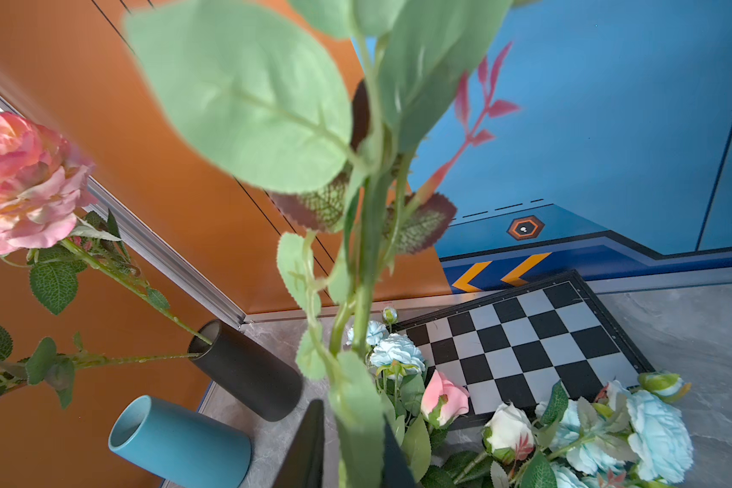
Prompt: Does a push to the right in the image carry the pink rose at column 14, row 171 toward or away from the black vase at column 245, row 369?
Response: toward

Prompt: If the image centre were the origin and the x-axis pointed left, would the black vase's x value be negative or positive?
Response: positive

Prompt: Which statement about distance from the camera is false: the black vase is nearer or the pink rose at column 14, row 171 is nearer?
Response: the black vase is nearer

